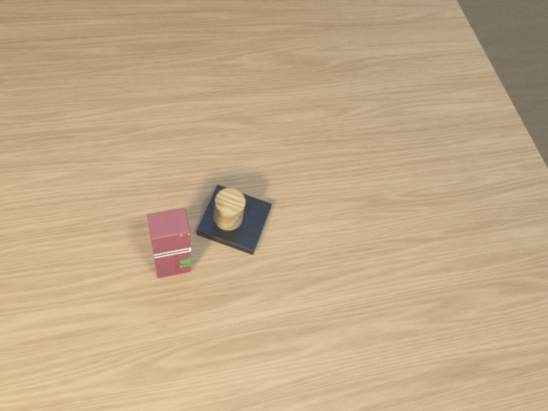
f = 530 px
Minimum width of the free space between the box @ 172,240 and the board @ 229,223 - 2 centimeters
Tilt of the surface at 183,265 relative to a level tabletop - 90°
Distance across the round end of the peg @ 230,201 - 3 centimeters
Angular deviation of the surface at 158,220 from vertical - 90°
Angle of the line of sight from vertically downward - 30°
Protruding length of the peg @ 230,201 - 3 centimeters
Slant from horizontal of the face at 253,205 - 0°
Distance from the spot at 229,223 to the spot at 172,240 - 9 centimeters
